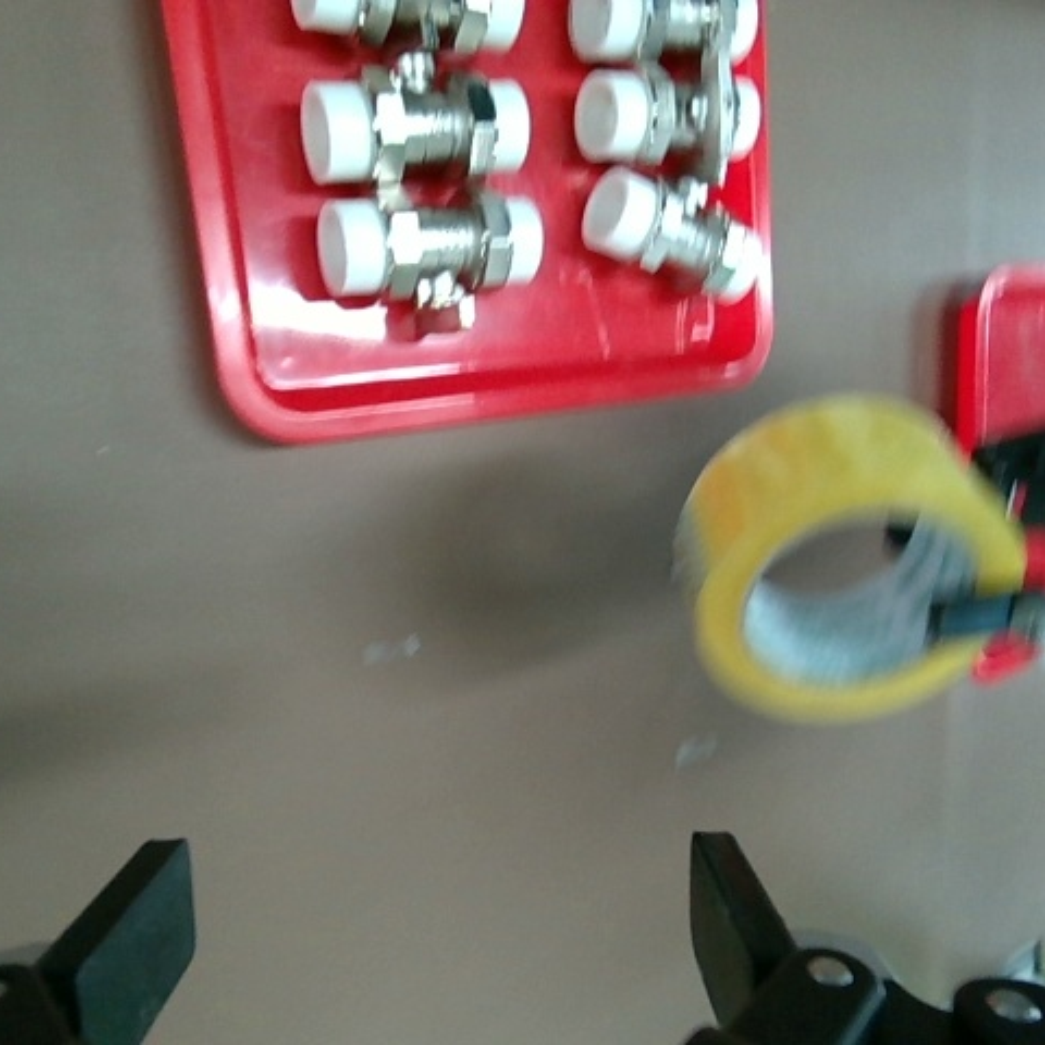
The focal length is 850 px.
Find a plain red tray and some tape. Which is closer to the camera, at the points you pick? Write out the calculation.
Plain red tray: at (310, 369), depth ≈ 40.8 cm
Tape: at (847, 654), depth ≈ 35.8 cm
Depths: 35.8 < 40.8
Answer: tape
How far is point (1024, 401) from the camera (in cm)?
71.0
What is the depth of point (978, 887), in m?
0.795
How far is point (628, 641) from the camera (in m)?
0.533
